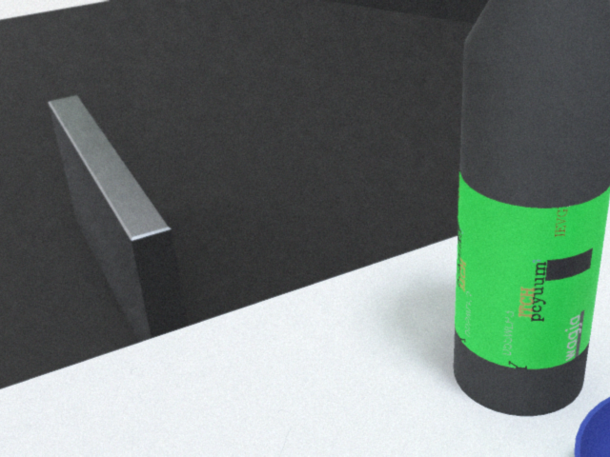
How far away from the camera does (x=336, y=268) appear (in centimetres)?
216.2

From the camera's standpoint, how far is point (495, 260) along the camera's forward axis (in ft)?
1.587

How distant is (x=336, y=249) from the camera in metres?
2.235

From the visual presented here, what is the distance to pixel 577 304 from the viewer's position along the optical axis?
0.495m

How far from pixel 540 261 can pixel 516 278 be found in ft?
0.061

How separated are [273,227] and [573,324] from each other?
187.3 cm

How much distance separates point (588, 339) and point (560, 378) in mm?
31

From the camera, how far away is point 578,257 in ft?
1.560

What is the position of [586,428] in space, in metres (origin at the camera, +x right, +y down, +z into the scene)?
(0.159, 0.113, 0.469)

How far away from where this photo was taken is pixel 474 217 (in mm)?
484

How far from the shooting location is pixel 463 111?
470 millimetres

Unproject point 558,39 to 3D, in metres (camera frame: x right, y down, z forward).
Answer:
(0.126, -0.094, 0.413)

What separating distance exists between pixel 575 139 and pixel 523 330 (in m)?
0.127

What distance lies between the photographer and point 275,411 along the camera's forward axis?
55.6cm

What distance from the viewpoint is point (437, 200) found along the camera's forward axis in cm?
242.4

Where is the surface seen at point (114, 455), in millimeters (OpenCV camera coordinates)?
(-119, 143, 533)

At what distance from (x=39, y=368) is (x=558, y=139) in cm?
167.6
